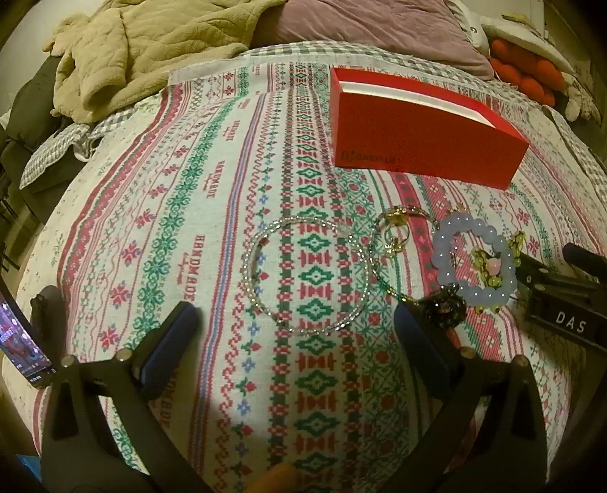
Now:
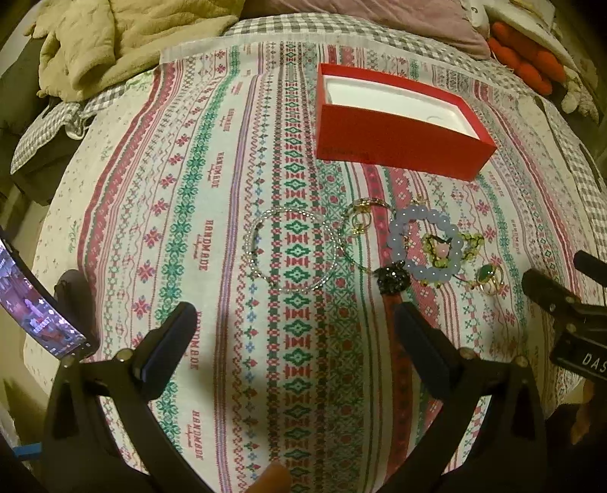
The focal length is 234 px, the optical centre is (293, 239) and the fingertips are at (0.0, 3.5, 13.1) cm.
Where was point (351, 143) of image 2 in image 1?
[375, 145]
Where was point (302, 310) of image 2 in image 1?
[324, 358]
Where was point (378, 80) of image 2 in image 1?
[396, 86]
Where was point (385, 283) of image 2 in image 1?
[433, 316]
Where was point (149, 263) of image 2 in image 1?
[124, 285]
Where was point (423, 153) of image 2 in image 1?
[456, 157]
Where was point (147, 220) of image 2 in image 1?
[128, 233]
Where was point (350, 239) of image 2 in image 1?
[385, 259]
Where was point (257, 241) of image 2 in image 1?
[260, 262]
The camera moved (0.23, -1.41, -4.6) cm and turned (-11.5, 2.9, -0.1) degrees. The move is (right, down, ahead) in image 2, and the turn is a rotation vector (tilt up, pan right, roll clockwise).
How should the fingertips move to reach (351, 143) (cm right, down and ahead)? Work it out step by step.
Same point in image 1: (375, 145)
Lens distortion: significant, but it mostly cancels in the depth
Without the rotation = (375, 145) rotated by (11.5, -2.9, 0.1) degrees = (370, 87)
Shift in y = 87 - 143 = -56 px
Pixels from centre = 87 - 239 = -152 px
Depth = (focal length * move down - pixels from centre * move ahead) / shift = (234 * (-1.41) - (-152) * (-4.6)) / (-56) = (-329.94 - 699.2) / (-56) = -1029.14 / (-56) = 18.4 cm
Right of the camera ≈ 4.9 cm
Down from the camera ≈ -8.2 cm
From the fingertips = (right, down, depth) - fingertips = (4.9, -8.2, 18.4) - (0.0, 3.5, 13.1) = (4.9, -11.7, 5.3) cm
If I closed now, would that point be between the fingertips? no
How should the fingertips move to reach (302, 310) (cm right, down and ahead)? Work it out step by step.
Same point in image 1: (324, 358)
Lens distortion: too large to triangulate
Estimated depth ≈ 14.0 cm
Right of the camera ≈ 0.6 cm
Down from the camera ≈ 4.4 cm
From the fingertips = (right, down, depth) - fingertips = (0.6, 4.4, 14.0) - (0.0, 3.5, 13.1) = (0.6, 0.9, 0.9) cm
If I closed now, would that point be between the fingertips? maybe
